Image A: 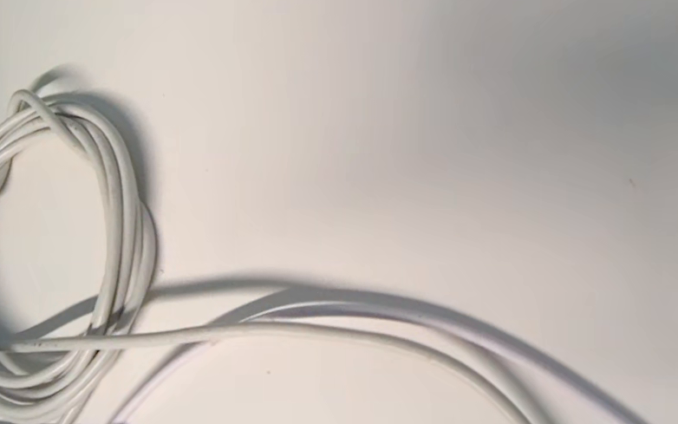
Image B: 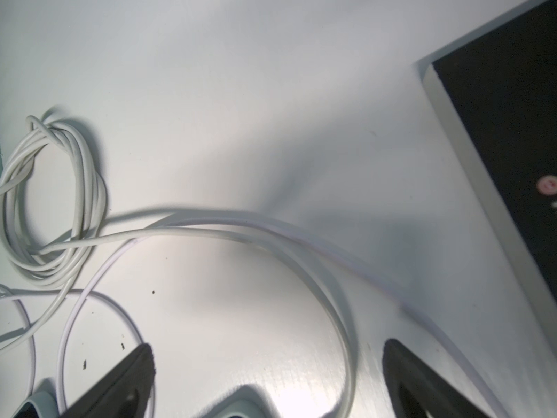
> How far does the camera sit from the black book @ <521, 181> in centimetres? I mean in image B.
9.9
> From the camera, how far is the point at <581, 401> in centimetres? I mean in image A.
18.2
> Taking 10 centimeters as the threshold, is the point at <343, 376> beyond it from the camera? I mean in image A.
yep
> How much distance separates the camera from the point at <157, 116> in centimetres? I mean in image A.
27.5
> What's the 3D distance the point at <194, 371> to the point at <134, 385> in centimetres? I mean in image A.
3.2
